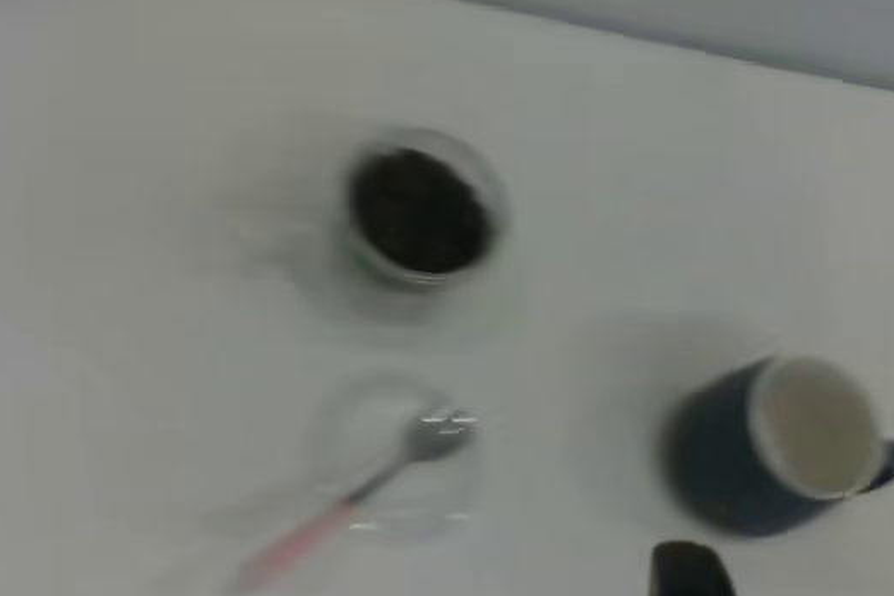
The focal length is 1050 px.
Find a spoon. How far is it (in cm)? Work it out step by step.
Pixel: (432, 437)
Opposite edges: (238, 573), (466, 413)
Size in the image = sqrt((466 - 238)**2 + (573 - 413)**2) = 279 px
Real size ~ 14.4 cm
Depth = focal length * real size / size in the image = 1050 * 14.4 / 279 = 54.2 cm
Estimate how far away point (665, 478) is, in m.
0.602
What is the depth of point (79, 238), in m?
0.535
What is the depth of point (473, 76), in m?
0.659
